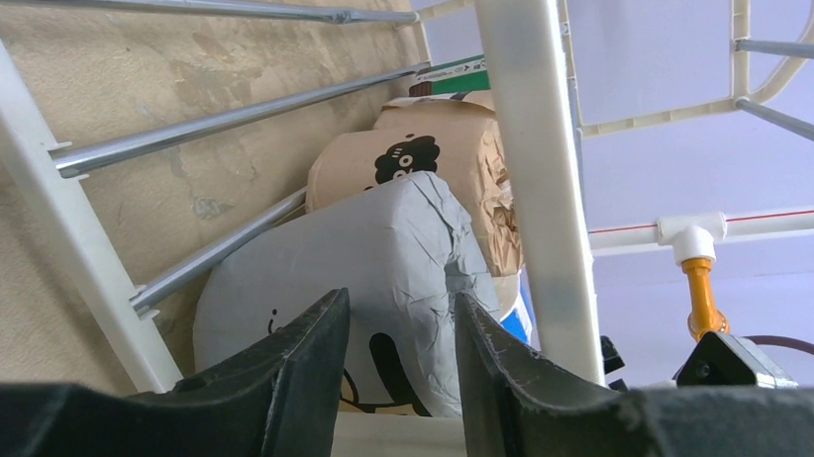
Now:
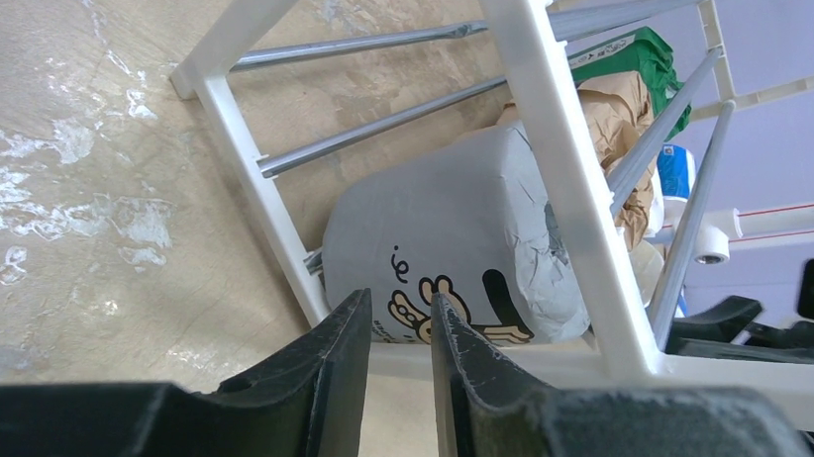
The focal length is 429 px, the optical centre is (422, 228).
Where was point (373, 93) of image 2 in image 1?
[229, 68]
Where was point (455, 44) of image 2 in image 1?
[328, 28]
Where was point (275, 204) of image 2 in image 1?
[82, 216]
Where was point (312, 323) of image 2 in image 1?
[135, 385]
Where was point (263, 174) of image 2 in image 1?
[62, 172]
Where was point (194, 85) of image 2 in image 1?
out of view
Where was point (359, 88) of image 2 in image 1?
[212, 60]
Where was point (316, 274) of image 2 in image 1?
[149, 318]
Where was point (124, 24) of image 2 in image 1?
out of view
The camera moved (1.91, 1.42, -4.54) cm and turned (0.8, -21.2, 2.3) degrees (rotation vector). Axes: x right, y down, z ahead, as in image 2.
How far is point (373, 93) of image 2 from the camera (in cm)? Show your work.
In image 1: (229, 68)
Lens distortion: small
Without the rotation = (229, 68) rotated by (-0.8, 21.2, -2.3) degrees = (394, 93)
Disparity in x = 394 - 373 = 21 px
Pixels from centre = 394 - 422 = -28 px
Depth = (focal length * move right - pixels from centre * move ahead) / disparity = (429 * 1.91 - (-28) * (-4.54)) / 21 = (819.39 - 127.12) / 21 = 692.27 / 21 = 33.0 cm
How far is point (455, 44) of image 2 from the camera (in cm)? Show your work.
In image 1: (328, 28)
Lens distortion: small
Without the rotation = (328, 28) rotated by (-0.8, 21.2, -2.3) degrees = (481, 39)
Disparity in x = 481 - 455 = 26 px
Pixels from centre = 481 - 422 = 59 px
Depth = (focal length * move right - pixels from centre * move ahead) / disparity = (429 * 1.91 - 59 * (-4.54)) / 26 = (819.39 - (-267.86)) / 26 = 1087.25 / 26 = 41.8 cm
